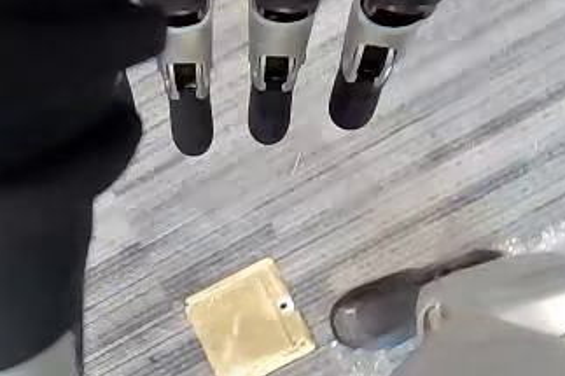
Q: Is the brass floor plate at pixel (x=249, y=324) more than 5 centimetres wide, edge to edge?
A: yes
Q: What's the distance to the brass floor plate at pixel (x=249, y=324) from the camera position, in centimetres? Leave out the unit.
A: 59.2
